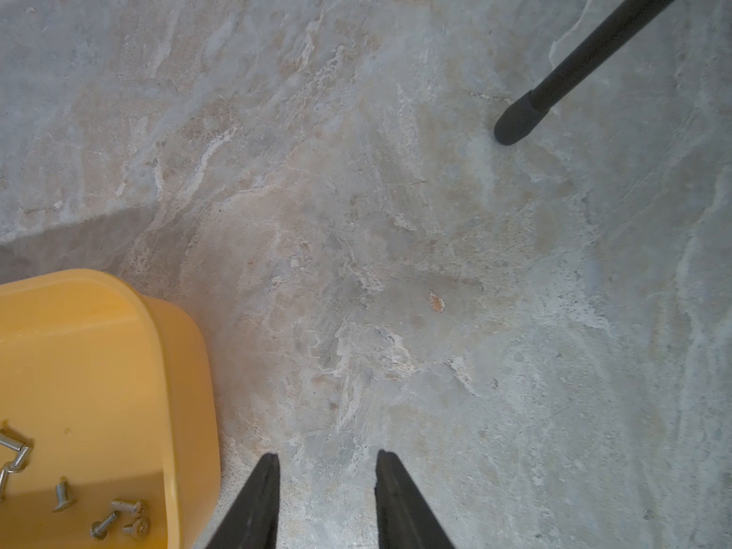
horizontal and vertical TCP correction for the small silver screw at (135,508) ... Left by 12.7 cm / down by 12.0 cm
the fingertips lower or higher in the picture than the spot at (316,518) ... Higher
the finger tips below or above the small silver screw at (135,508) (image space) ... Above
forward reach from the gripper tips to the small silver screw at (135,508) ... 5.7 cm
